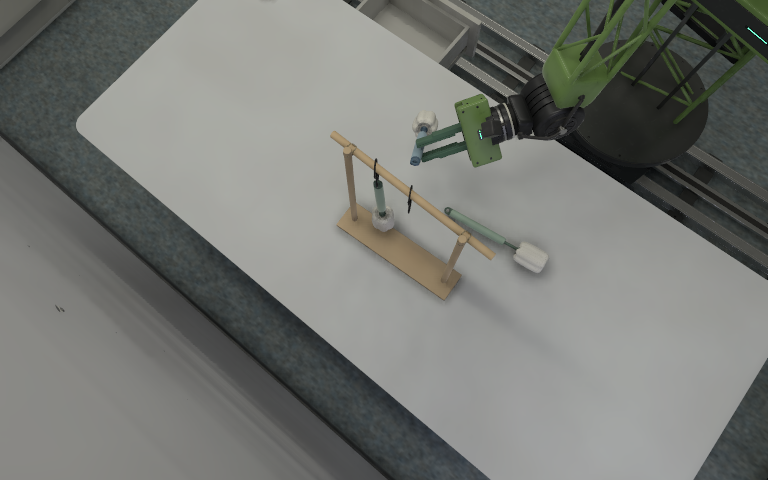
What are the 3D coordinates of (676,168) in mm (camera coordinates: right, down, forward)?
(1136, -278, 1882)

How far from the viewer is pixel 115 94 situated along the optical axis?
4.061 ft

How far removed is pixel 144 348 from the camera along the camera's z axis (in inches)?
40.90

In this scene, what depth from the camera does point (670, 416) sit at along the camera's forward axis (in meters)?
0.990

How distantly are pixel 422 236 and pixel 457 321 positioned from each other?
206 mm

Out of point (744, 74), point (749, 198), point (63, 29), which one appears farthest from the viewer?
point (63, 29)

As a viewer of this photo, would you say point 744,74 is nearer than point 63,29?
Yes

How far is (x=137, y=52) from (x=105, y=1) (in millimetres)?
333

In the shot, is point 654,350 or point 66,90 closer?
point 654,350

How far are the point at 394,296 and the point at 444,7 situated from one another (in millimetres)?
1077

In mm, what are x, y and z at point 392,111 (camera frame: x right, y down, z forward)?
(21, -316, 1192)

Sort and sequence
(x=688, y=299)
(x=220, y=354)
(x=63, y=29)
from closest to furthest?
(x=688, y=299) < (x=220, y=354) < (x=63, y=29)

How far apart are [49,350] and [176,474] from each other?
10.82 inches

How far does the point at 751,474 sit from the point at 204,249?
209.8 cm

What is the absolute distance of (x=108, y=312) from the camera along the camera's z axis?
3.526 feet

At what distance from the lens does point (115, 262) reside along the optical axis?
1525 mm

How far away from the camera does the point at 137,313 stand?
4.007ft

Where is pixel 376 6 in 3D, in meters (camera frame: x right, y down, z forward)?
(-0.027, -0.838, 1.739)

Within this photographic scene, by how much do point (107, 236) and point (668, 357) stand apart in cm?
180.7

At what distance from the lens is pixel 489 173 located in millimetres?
1140

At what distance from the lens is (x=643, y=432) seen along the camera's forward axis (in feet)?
3.229

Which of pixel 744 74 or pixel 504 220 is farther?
pixel 744 74

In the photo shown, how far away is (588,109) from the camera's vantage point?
170.6cm
